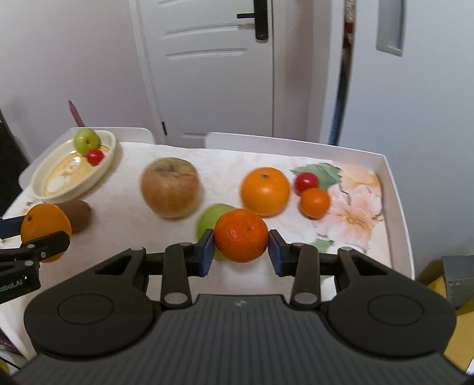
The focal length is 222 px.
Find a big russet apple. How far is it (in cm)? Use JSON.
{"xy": [169, 187], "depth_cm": 22.3}
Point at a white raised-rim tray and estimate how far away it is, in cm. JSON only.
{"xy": [391, 197], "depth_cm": 22.8}
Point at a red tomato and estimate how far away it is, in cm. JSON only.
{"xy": [306, 182], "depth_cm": 26.4}
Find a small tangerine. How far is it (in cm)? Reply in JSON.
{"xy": [240, 235], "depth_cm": 12.9}
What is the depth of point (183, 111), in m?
1.37
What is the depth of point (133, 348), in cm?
3.5
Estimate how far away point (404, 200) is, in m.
0.40
